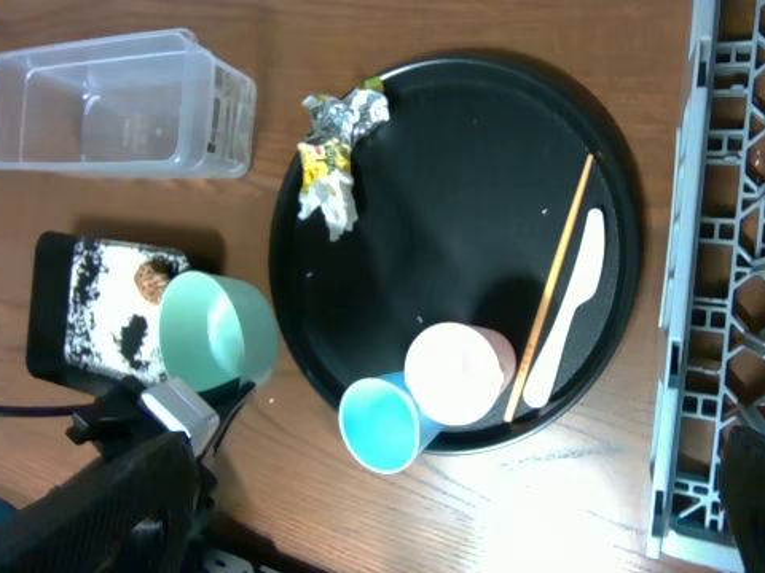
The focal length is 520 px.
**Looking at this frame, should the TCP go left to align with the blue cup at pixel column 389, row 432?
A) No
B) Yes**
B) Yes

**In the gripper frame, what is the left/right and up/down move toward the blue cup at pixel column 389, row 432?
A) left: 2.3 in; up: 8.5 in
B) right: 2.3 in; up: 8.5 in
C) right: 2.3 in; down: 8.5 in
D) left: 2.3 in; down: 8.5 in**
D) left: 2.3 in; down: 8.5 in

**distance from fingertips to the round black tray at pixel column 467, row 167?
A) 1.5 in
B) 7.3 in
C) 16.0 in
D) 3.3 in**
C) 16.0 in

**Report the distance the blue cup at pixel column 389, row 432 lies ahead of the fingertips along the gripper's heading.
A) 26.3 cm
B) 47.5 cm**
A) 26.3 cm

